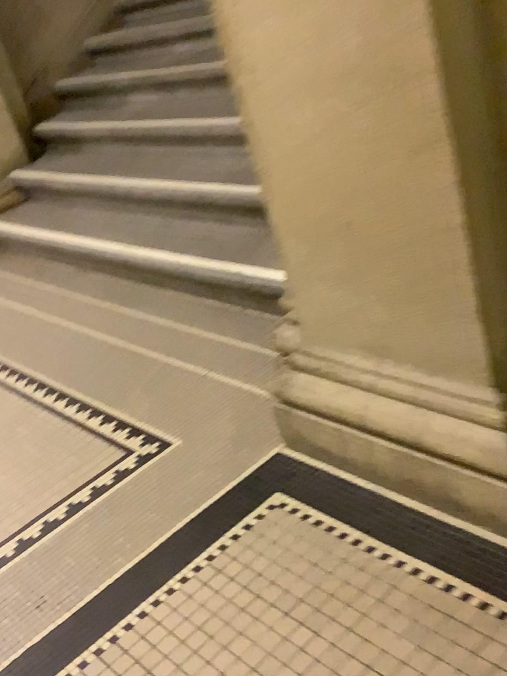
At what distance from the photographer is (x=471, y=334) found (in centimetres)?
161

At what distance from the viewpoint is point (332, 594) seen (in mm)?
1671

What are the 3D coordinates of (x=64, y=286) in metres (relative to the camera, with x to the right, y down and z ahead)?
(-0.84, -0.23, 3.70)

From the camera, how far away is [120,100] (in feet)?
15.7

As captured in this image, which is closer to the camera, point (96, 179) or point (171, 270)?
point (171, 270)

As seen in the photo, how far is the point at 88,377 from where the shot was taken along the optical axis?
2.84 metres

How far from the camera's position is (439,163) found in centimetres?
147

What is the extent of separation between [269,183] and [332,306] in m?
0.31

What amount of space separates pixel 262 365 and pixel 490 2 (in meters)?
1.42

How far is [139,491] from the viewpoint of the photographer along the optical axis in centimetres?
216

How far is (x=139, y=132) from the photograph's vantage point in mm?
4330

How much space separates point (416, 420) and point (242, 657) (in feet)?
1.97

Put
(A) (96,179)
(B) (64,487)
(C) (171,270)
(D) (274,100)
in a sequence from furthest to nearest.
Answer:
(A) (96,179) > (C) (171,270) > (B) (64,487) > (D) (274,100)

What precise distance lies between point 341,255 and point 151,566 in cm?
82

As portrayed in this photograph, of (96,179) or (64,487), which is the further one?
(96,179)

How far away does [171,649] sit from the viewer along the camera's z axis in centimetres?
165

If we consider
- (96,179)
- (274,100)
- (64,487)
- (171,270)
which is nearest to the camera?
(274,100)

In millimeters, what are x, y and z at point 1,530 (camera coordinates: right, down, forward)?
(-667, 512, 2175)

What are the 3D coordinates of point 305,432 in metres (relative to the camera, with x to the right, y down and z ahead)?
(0.13, 0.24, 2.10)

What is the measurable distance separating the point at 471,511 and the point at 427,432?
18 cm

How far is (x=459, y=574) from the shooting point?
1.63 m

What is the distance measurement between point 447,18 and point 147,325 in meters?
1.94
